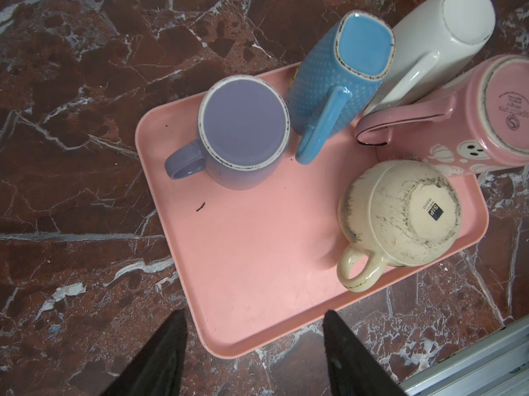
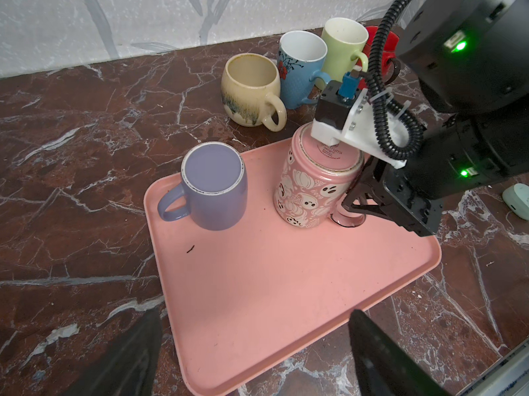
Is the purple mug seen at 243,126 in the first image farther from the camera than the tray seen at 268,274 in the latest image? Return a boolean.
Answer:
False
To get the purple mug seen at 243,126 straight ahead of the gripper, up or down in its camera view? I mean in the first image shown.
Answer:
Up.
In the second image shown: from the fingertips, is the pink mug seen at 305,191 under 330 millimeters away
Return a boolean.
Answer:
True
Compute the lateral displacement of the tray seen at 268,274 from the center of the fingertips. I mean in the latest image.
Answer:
Right: 17 millimeters.
